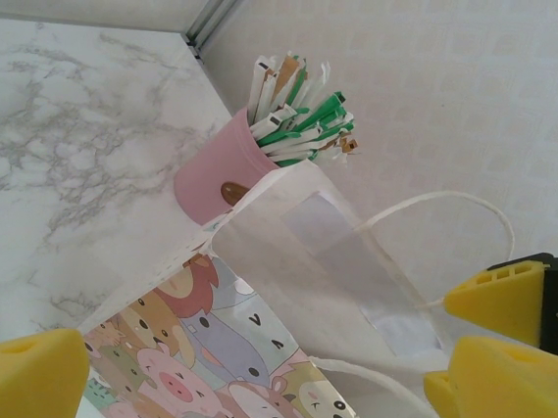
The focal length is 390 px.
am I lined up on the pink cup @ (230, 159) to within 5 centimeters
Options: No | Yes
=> No
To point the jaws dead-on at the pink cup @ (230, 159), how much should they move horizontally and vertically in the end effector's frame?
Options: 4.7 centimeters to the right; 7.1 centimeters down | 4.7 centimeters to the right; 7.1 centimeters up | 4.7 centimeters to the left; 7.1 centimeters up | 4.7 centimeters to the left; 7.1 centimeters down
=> 4.7 centimeters to the left; 7.1 centimeters down
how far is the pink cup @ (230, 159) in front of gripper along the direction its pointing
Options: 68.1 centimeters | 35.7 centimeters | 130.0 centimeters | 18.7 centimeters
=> 35.7 centimeters
